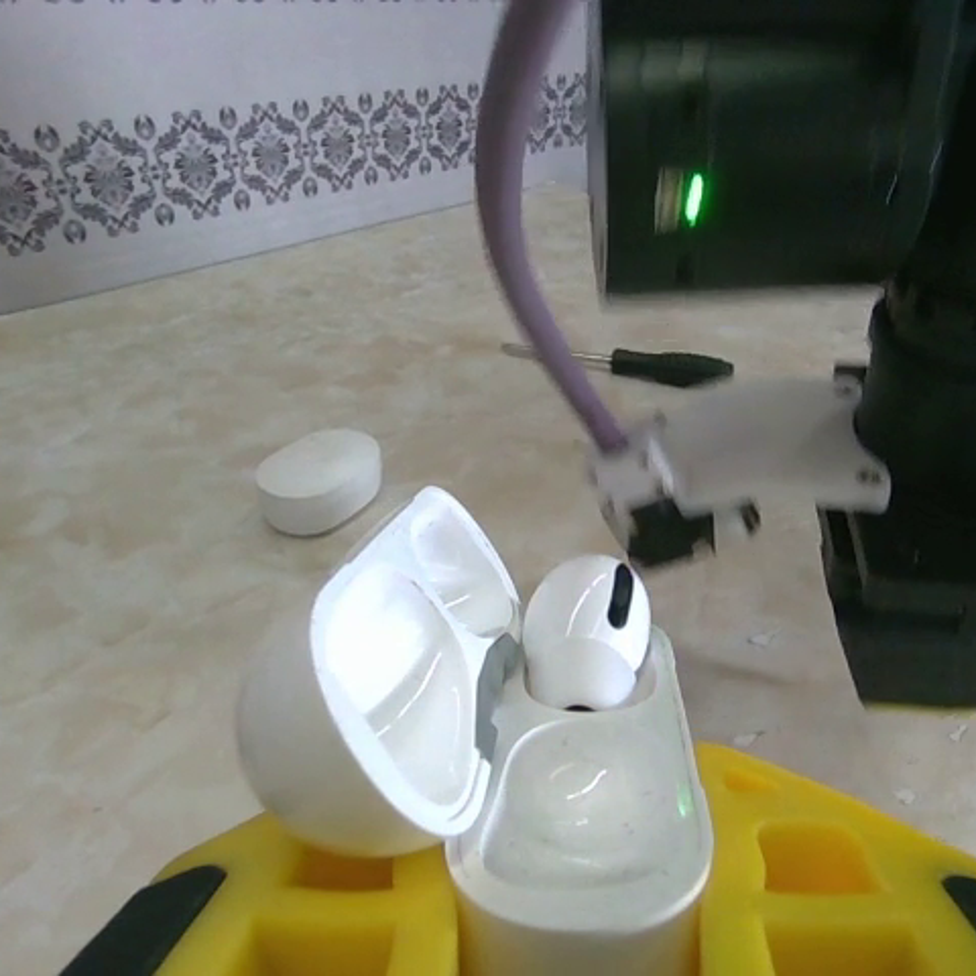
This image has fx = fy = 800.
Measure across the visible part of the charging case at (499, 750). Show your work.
Physical size: about 3.6 cm
Edges: (314, 605), (696, 905)
Size in the image = sqrt((696 - 314)^2 + (905 - 605)^2) = 486 px
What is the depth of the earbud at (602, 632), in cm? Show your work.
Physical size: about 1.5 cm
Edges: (523, 632), (649, 632)
Size in the image = 649 - 523 = 126 px
Depth = focal length * physical size / size in the image = 800 * 1.5 / 126 = 9.5 cm
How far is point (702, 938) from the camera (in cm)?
5.6
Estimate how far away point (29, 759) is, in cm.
25.1
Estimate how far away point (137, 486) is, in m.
0.368
